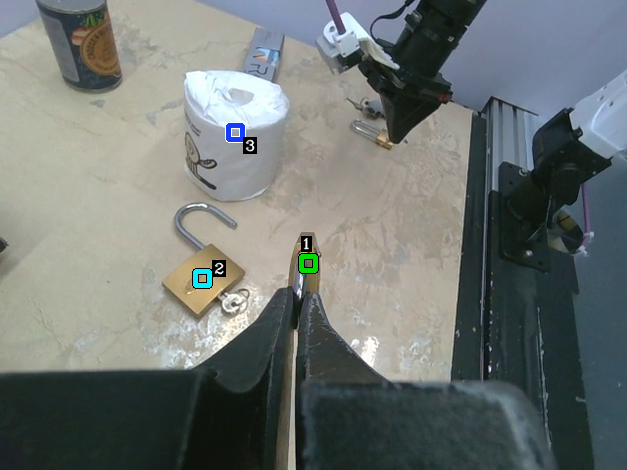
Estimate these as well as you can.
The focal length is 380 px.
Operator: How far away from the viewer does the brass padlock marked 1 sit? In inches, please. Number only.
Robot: 6.2
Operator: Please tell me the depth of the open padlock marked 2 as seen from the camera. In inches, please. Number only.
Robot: 14.9
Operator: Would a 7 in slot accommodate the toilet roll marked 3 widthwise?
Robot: yes
